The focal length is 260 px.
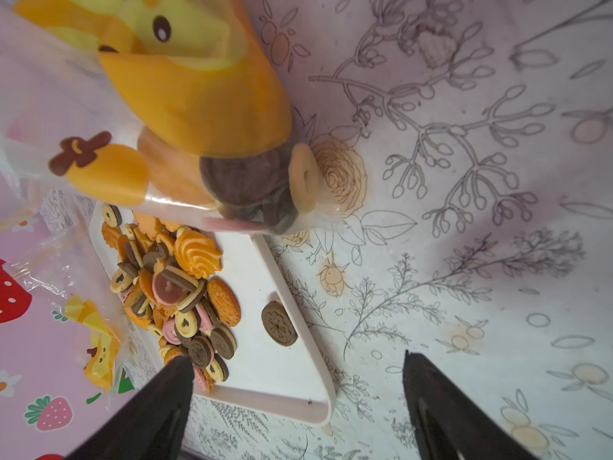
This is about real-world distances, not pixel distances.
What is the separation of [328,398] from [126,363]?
72.2 cm

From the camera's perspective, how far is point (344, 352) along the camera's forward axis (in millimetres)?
171

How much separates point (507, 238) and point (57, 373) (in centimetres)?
99.2

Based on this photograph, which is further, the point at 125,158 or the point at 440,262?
the point at 440,262

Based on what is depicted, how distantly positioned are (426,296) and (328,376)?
0.090 meters

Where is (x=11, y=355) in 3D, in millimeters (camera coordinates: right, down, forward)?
(-741, 294, 622)

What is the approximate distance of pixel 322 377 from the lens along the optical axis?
170 millimetres

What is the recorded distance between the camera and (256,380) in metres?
0.252

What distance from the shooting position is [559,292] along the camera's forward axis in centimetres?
9.6

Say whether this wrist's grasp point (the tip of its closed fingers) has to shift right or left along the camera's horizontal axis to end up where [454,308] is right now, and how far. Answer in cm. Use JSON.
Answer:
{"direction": "right", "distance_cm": 7.0}

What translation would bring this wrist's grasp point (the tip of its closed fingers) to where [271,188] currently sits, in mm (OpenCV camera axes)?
(-11, -65, 10)

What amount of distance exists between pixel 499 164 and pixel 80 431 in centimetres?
100.4

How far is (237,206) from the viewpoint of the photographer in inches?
3.93

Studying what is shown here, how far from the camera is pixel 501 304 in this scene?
10.8 cm

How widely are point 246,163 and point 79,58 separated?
7.1 centimetres

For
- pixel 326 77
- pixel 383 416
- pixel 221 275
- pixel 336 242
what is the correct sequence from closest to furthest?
pixel 326 77 < pixel 336 242 < pixel 383 416 < pixel 221 275

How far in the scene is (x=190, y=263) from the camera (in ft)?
0.673

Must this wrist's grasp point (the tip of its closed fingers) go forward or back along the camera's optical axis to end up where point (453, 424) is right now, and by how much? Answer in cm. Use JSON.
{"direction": "back", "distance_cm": 2.4}

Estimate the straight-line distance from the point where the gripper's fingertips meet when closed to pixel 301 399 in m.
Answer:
0.143

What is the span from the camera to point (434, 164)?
105 millimetres

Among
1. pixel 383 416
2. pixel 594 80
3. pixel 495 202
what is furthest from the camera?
pixel 383 416

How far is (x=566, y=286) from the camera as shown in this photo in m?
0.095

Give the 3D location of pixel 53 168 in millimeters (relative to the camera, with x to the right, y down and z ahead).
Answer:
(-93, -21, 90)

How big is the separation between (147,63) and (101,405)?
94.5 centimetres

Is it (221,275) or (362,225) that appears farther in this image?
(221,275)

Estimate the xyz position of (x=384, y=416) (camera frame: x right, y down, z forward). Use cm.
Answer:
(4.9, 11.1, 16.9)
